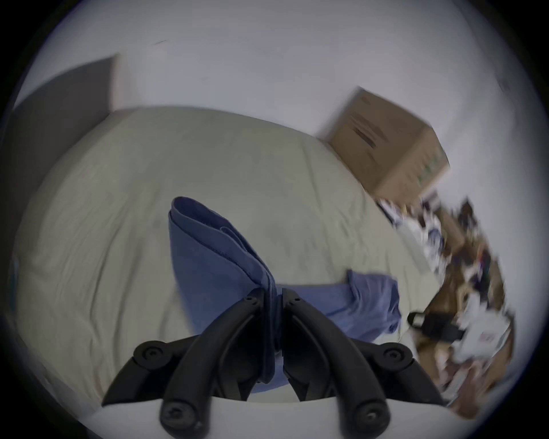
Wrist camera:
[request] Check which of the spot at <340, 297> and the spot at <224, 171> is farther from the camera.
[reply] spot at <224, 171>
[request] Check which of the spot at <195, 157> and the spot at <330, 93> is farther from the camera.
[reply] spot at <330, 93>
[request] Along the viewing direction, how far away is the spot at <408, 276> (mm)? Leave out the unit.
[reply] 453
